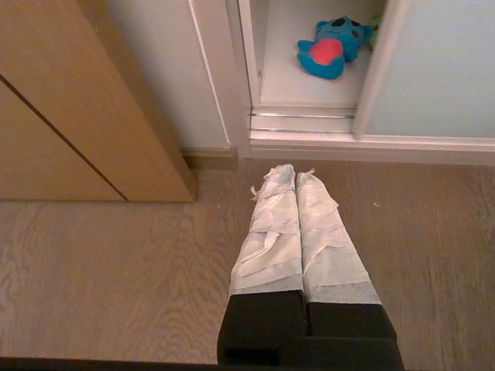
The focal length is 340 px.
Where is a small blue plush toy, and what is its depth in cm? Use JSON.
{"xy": [341, 34], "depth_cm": 79.0}
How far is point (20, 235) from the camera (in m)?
0.82
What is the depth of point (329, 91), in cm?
82.9
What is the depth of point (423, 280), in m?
0.71
